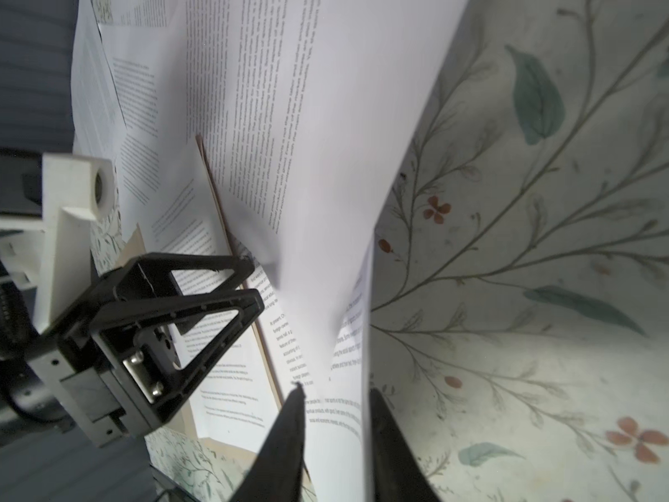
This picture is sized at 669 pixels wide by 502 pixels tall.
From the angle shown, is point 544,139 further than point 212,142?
No

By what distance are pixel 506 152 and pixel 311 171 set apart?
10.5cm

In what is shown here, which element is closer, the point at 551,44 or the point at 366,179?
the point at 551,44

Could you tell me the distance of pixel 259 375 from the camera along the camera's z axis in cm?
26.2

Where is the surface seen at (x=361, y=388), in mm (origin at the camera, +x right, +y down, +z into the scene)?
(16, 79, 174)

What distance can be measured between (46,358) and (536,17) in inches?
9.19

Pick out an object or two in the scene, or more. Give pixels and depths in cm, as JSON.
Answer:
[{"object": "sheet", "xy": [317, 174], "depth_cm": 17.1}]

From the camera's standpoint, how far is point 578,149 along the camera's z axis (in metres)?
0.093

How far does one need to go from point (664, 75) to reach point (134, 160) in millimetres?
477

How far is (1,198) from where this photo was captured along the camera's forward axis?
131 millimetres

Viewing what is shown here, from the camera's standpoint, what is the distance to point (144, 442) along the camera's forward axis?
28.47 inches

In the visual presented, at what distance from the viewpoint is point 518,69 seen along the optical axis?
99 mm

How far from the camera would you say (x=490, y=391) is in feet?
0.420

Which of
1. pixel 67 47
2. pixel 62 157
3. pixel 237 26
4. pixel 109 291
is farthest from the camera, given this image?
pixel 67 47

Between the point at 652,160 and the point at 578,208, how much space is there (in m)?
0.021

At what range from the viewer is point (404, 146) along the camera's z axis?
133 millimetres

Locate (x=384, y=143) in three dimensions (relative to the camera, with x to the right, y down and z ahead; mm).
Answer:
(25, -50, 139)

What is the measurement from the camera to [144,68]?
306 millimetres
